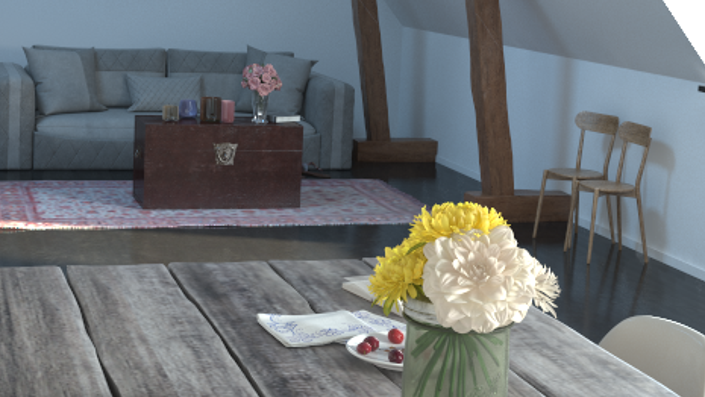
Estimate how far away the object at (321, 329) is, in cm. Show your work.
Edges: (265, 329), (372, 325)
Physical size ≈ 19.8 cm
Apparent size = √((372 - 265)² + (329 - 325)²) = 107 px
Focal length ≈ 1340 px
Depth = focal length × physical size / apparent size = 1340 × 19.8 / 107 = 248.0 cm
